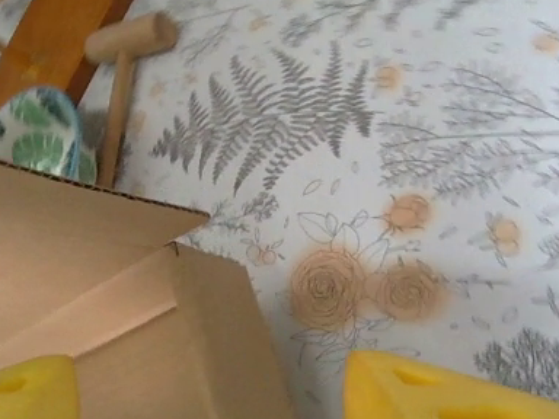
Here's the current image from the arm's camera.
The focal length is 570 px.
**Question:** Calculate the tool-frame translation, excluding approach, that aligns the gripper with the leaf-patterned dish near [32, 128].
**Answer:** It's 130 millimetres left and 89 millimetres down in the gripper's frame.

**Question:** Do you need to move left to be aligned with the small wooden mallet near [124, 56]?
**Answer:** Yes

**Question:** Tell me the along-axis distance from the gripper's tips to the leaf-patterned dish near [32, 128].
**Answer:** The leaf-patterned dish near [32, 128] is 340 millimetres ahead.

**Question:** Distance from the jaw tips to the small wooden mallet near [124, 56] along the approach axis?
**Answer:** 356 millimetres in the pointing direction.

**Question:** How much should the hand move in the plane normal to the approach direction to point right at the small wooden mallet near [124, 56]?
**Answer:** Aligning the claw with the small wooden mallet near [124, 56] in the tool frame takes 58 millimetres left and 37 millimetres down.

